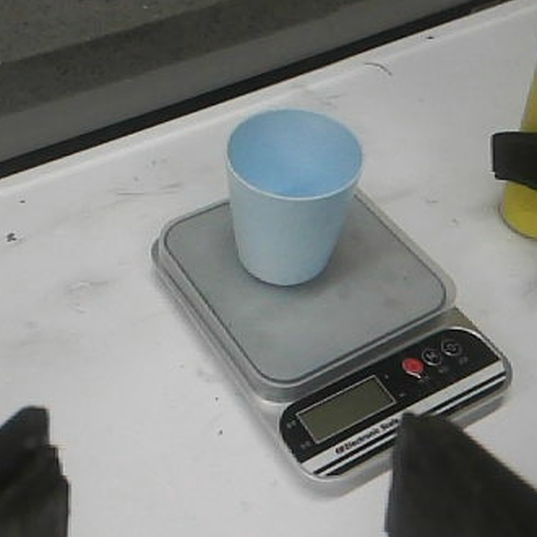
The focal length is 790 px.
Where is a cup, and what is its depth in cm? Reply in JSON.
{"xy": [294, 161], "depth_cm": 46.1}
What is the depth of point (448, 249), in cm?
55.0
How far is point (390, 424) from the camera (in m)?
0.429
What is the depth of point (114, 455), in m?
0.436
